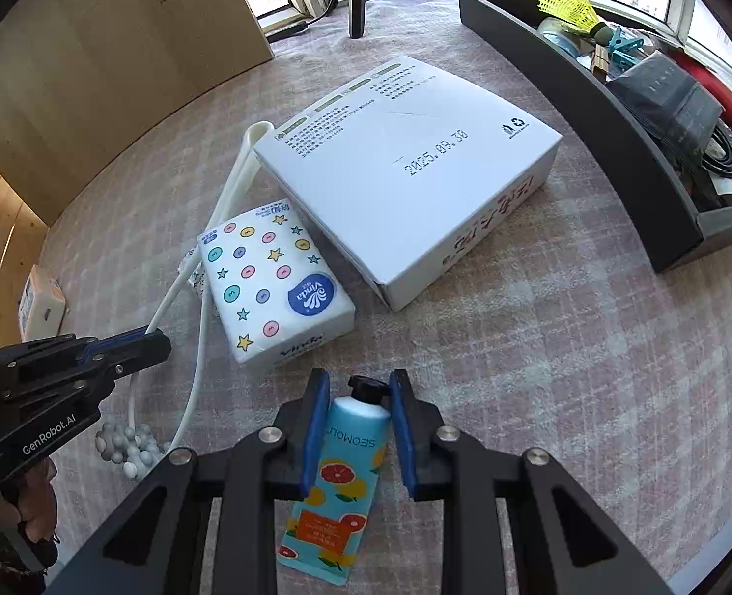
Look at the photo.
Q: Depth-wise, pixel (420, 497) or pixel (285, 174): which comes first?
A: pixel (420, 497)
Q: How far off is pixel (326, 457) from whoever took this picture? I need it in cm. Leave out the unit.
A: 10.7
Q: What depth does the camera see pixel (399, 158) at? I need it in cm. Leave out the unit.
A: 13.4
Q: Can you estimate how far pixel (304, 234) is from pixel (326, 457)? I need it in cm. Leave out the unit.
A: 10.3
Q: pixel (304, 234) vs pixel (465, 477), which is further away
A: pixel (304, 234)
